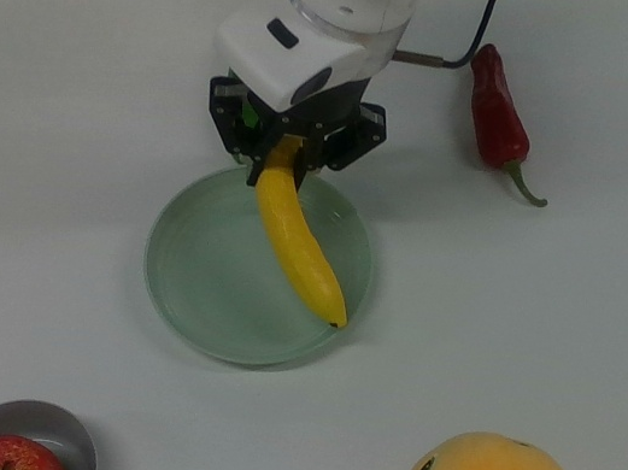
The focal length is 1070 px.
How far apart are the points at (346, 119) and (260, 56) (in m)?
0.144
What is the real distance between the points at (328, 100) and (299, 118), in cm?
6.1
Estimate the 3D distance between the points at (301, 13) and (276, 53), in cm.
3.1
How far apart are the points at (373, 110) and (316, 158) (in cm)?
5.9
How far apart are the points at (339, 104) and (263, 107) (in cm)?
6.8
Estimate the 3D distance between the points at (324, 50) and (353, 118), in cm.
13.1
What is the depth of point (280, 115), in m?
0.774
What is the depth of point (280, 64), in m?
0.657
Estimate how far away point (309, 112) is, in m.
0.742
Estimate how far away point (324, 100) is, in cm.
73.2
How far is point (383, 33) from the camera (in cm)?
66.8
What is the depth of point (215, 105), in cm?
77.3
